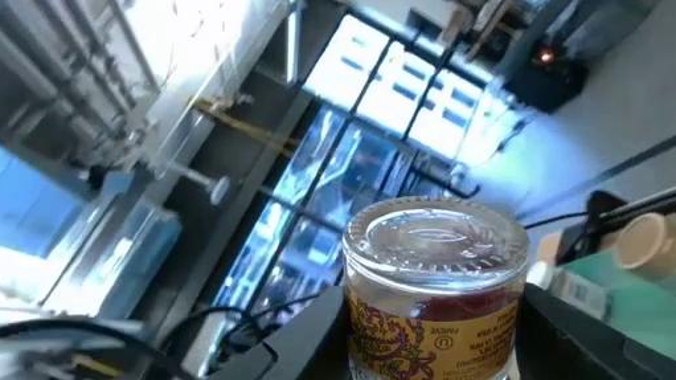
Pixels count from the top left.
Input: Quick sanity check: is the spice jar closer than 1cm to the end effector tips? Yes or no?
Output: no
